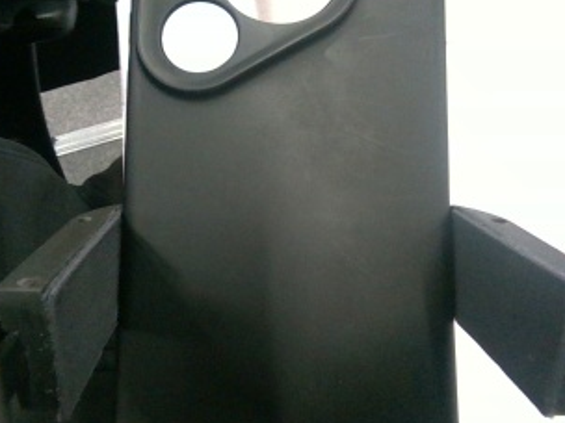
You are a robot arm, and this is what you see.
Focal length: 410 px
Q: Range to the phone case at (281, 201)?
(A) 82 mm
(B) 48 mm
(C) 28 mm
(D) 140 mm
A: (A) 82 mm
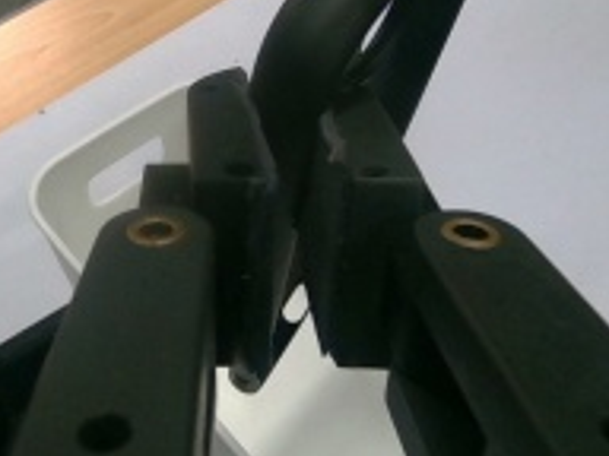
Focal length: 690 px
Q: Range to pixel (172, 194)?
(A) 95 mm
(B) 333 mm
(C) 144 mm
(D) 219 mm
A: (A) 95 mm
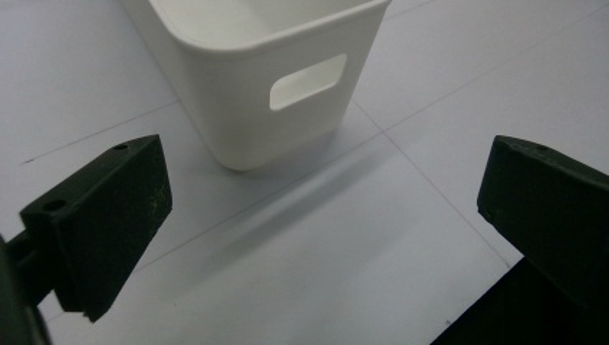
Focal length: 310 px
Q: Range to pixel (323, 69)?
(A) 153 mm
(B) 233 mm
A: (B) 233 mm
